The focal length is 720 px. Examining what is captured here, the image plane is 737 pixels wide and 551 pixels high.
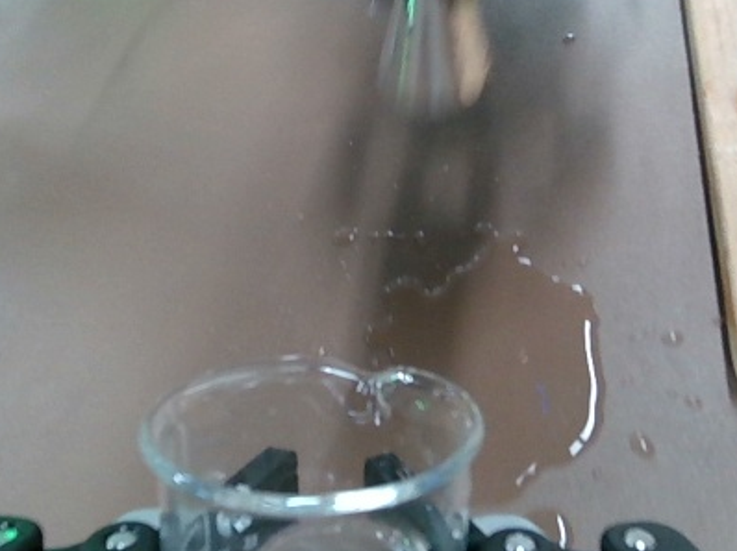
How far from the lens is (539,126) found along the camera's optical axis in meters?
0.33

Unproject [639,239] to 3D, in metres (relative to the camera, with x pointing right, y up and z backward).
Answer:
(0.108, 0.015, -0.283)

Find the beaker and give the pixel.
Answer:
[312,492]

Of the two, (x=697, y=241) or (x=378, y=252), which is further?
(x=378, y=252)

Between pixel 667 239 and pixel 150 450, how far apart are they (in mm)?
204

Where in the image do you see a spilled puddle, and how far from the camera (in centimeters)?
(500, 339), 27.5 centimeters

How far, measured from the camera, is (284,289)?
318 millimetres

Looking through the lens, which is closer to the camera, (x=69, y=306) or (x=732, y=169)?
(x=732, y=169)

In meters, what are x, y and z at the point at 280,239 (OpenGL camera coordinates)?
(-0.041, 0.017, -0.336)

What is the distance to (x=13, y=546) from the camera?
10.4 centimetres

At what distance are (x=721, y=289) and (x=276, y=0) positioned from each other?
1.089ft

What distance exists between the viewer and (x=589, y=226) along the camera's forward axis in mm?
293

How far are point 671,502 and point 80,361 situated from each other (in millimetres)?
246

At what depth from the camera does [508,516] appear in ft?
0.78

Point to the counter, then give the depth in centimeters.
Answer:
(158,180), 38.5 centimeters

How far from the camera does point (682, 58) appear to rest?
0.33 meters

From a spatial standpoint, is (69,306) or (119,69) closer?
(69,306)

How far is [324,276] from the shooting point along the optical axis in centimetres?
31.6

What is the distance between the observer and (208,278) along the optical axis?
33.4 centimetres

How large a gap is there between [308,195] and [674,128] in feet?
0.56
